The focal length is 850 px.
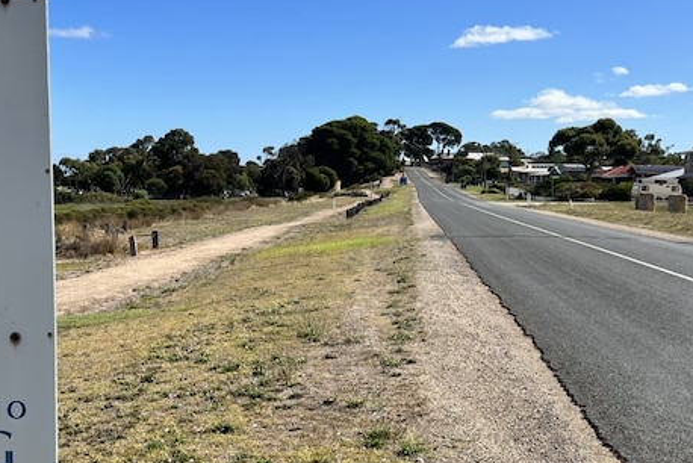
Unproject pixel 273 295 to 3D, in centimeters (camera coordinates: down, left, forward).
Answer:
(109, 124, 1426)

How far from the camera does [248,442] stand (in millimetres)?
5593

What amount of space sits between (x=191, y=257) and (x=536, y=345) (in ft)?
76.1

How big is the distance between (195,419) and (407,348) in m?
2.60

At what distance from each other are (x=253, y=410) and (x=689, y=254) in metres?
16.0

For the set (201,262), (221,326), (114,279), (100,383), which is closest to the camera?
(100,383)

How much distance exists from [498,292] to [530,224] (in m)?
21.0

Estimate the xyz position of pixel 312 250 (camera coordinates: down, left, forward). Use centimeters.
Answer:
(57, 103, 2515)

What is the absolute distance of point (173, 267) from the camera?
27495 mm

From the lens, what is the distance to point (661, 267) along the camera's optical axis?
1698 centimetres

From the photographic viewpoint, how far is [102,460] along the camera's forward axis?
5.48 m

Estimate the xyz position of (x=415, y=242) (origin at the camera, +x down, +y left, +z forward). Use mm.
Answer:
(329, -1785, 23130)

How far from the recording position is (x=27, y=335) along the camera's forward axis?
9.69 ft

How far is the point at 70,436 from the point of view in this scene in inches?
246

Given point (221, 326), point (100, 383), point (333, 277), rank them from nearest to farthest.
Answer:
point (100, 383), point (221, 326), point (333, 277)

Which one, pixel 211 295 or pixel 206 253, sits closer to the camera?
pixel 211 295

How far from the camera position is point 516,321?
10.3 metres

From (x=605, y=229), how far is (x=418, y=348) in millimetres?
24447

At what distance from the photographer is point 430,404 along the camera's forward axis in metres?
6.21

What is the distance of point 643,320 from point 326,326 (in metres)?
3.71

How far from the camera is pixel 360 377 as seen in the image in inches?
284

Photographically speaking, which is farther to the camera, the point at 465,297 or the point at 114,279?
the point at 114,279

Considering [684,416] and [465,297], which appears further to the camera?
[465,297]
